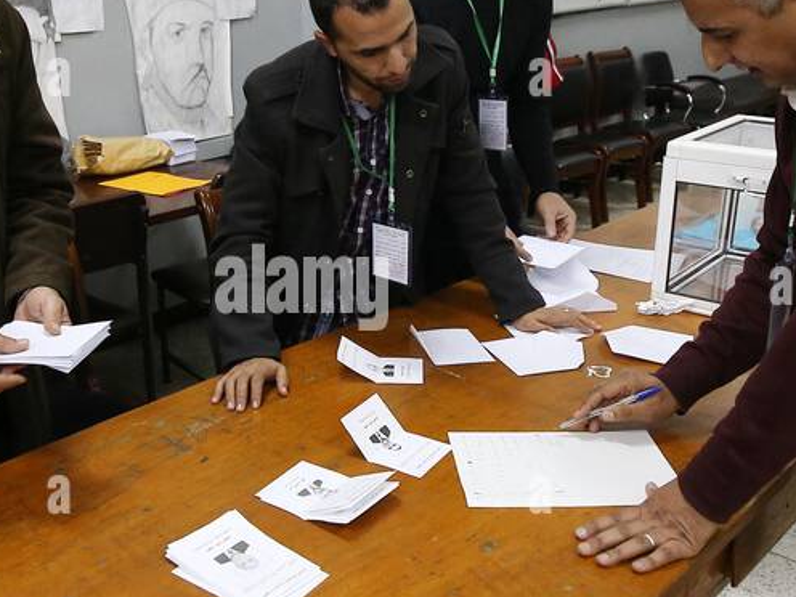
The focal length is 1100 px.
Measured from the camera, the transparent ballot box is 1.90 meters away.
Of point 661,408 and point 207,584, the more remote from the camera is point 661,408.
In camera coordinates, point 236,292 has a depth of 1.85 meters.
